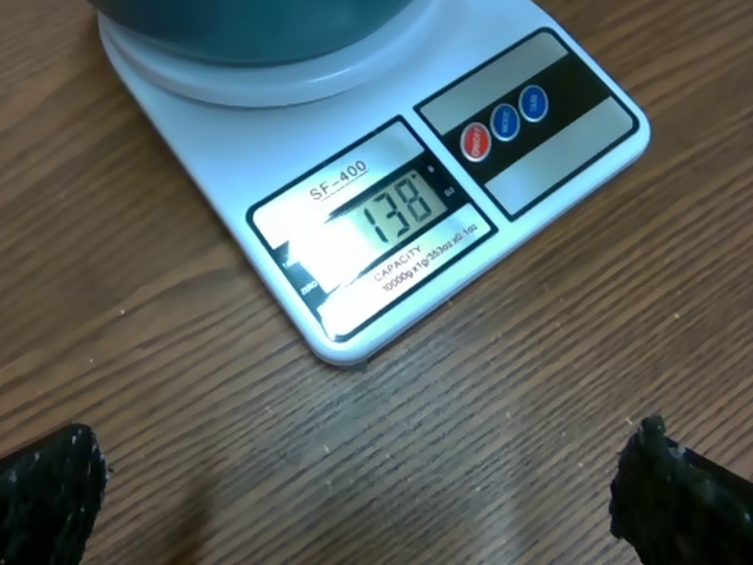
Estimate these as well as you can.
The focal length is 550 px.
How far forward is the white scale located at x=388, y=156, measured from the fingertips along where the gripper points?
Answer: I'd say 11.9 cm.
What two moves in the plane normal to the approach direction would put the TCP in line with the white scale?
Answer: Roughly 0.7 cm right and 2.2 cm up.
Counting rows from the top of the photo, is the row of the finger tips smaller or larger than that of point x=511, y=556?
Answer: The row number is smaller for the finger tips.
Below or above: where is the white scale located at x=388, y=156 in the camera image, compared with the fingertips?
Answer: In the camera image, the white scale located at x=388, y=156 is above the fingertips.
